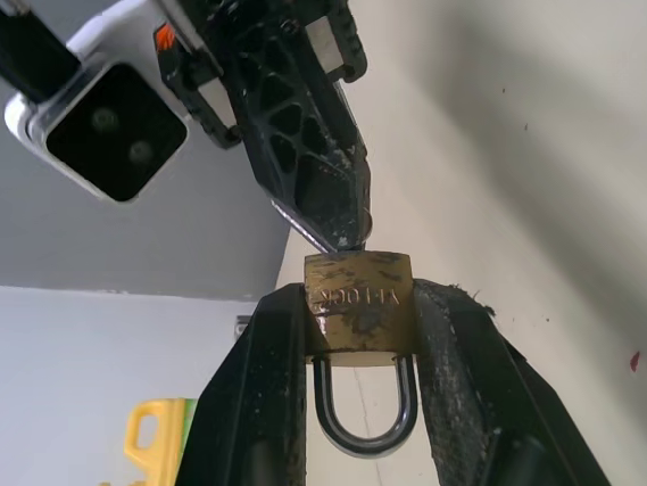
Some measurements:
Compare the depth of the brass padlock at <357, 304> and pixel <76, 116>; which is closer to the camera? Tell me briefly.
The brass padlock at <357, 304> is closer.

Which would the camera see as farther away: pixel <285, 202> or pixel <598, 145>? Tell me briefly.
Pixel <598, 145> is the more distant one.

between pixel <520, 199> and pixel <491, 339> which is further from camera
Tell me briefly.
My answer is pixel <520, 199>.

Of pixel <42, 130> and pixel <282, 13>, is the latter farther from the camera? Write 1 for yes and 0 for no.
0

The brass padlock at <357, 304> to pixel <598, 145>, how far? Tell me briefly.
Approximately 13.0 cm.

